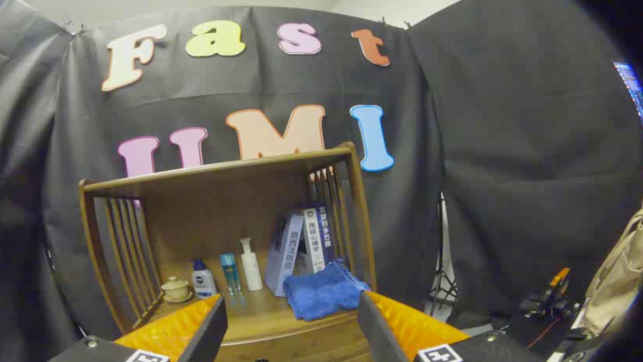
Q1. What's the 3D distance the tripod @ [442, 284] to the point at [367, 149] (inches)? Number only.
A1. 39.6

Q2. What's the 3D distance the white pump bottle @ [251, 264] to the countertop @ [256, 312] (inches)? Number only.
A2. 7.4

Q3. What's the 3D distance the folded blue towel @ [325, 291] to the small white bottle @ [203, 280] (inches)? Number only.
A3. 14.1

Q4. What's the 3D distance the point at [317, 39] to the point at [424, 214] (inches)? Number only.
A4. 40.0

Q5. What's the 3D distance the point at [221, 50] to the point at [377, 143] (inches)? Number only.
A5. 29.5

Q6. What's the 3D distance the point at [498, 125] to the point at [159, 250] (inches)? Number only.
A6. 55.6

